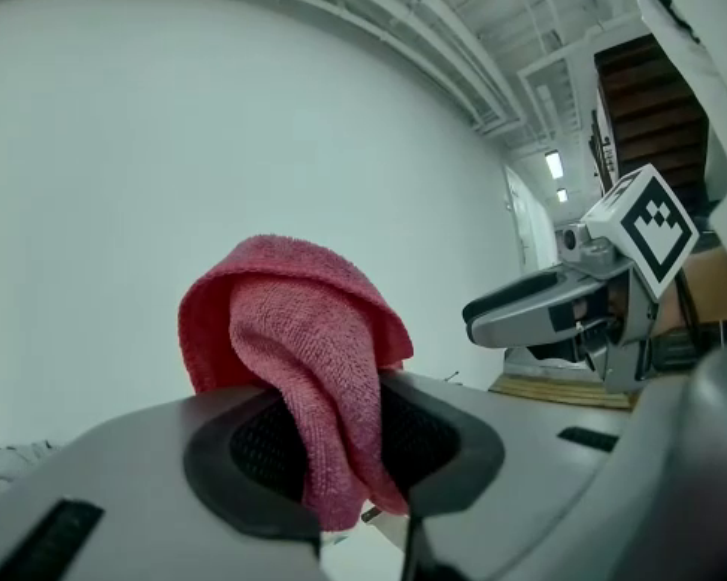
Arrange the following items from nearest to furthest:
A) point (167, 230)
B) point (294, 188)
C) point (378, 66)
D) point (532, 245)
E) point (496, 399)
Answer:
point (496, 399) → point (167, 230) → point (294, 188) → point (378, 66) → point (532, 245)

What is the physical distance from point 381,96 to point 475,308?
4.472 feet

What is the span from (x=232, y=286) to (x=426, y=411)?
0.303 ft

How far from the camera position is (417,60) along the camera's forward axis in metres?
1.054

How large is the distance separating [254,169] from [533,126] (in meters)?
3.198

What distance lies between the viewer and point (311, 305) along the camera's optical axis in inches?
3.22

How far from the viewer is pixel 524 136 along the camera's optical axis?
2.230 metres

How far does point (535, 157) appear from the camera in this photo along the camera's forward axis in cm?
271.6

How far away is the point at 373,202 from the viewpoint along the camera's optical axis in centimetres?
93.2

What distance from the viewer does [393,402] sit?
0.091 m

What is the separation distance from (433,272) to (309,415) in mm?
1212

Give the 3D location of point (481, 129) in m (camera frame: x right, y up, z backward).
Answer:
(1.288, 1.642, -1.892)

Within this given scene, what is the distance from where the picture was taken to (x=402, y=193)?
41.71 inches

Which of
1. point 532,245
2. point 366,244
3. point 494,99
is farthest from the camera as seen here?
point 532,245

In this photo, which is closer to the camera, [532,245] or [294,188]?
[294,188]

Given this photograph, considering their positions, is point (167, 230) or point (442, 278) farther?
point (442, 278)

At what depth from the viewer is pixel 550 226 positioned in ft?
13.058

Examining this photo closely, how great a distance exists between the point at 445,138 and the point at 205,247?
174.1 centimetres

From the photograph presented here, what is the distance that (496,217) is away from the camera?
6.441ft

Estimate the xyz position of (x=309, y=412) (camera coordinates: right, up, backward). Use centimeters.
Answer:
(-1.7, -4.2, -7.2)

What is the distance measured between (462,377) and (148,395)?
155.7 centimetres

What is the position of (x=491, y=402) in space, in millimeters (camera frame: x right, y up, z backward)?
(45, -40, -72)

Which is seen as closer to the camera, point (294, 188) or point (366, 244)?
point (294, 188)
